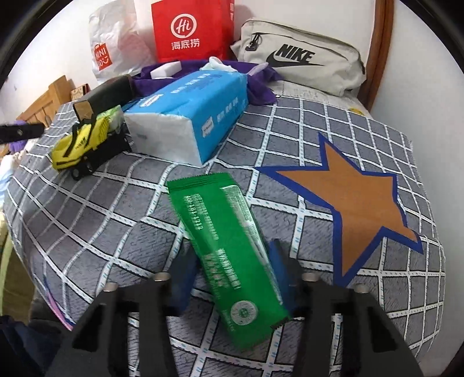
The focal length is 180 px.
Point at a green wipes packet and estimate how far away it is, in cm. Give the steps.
Position in the image: (228, 252)
Opposite edges: (202, 267), (264, 241)
Size in the image = sqrt((264 - 202)^2 + (267 - 241)^2) = 67 px
Actual size: about 4.3 cm
Distance from the camera = focal length * actual size / size in the image = 180 * 4.3 / 67 = 11.6 cm
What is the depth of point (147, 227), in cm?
11.7
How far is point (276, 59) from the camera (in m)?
0.334
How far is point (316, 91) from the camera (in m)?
0.334
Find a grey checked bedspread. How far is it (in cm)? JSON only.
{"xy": [116, 217], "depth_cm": 13.2}
